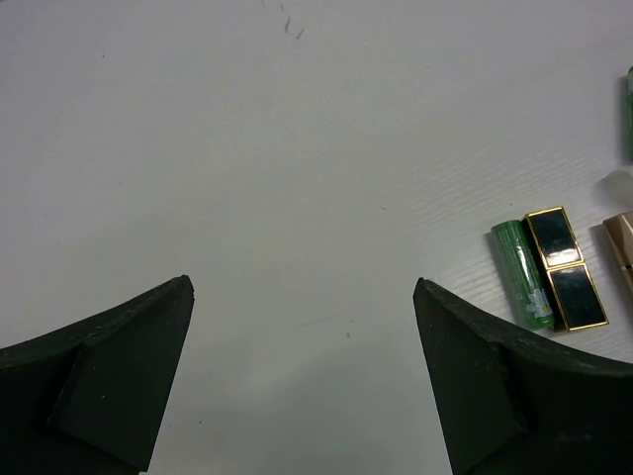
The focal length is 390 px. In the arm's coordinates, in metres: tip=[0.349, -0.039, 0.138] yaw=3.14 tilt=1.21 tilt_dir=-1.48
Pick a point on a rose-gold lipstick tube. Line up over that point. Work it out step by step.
Rose-gold lipstick tube: pixel (616, 223)
Spot straight below the gripper: (354, 322)
Error right in the picture ≈ 0.167 m
Error up in the picture ≈ 0.051 m
Picture right, in the arm's axes = (cos(yaw), sin(yaw)) = (cos(3.14), sin(3.14)) = (-1.000, 0.002)
Picture up, in the arm's axes = (-sin(yaw), cos(yaw)) = (-0.002, -1.000)
Move = error right × picture right + error up × picture up = 0.167 × (-1.000, 0.002) + 0.051 × (-0.002, -1.000) = (-0.167, -0.051) m
Goal = tip + move = (0.349, -0.039) + (-0.167, -0.051) = (0.182, -0.090) m
Distance to move = √((-0.167)² + (-0.051)²) = 0.175 m
Lined up already (within 0.02 m)? 0.175 ≥ 0.02, so no
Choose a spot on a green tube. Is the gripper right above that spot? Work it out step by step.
Green tube: pixel (521, 271)
Spot straight below the gripper: (354, 322)
Error right in the picture ≈ 0.108 m
Error up in the picture ≈ 0.025 m
Picture right, in the arm's axes = (cos(yaw), sin(yaw)) = (cos(3.14), sin(3.14)) = (-1.000, 0.002)
Picture up, in the arm's axes = (-sin(yaw), cos(yaw)) = (-0.002, -1.000)
Move = error right × picture right + error up × picture up = 0.108 × (-1.000, 0.002) + 0.025 × (-0.002, -1.000) = (-0.108, -0.025) m
Goal = tip + move = (0.349, -0.039) + (-0.108, -0.025) = (0.241, -0.064) m
Distance to move = √((-0.108)² + (-0.025)²) = 0.111 m
Lined up (within 0.02 m)? 0.111 ≥ 0.02, so no
